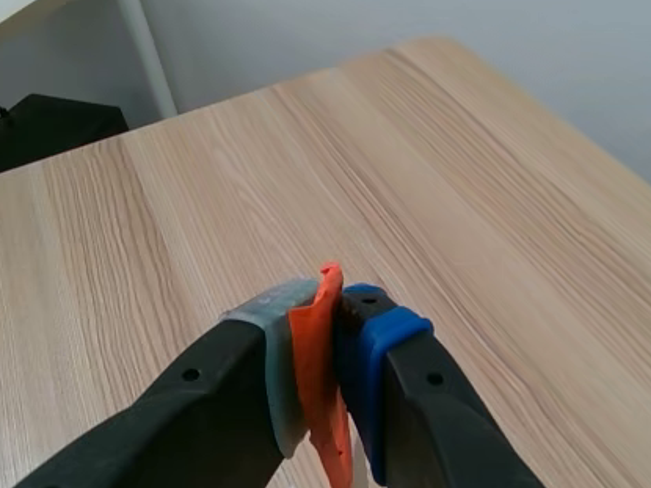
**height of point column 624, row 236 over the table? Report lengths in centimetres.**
It's 0.0 centimeters up.

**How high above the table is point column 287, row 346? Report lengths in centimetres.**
Its height is 27.8 centimeters.

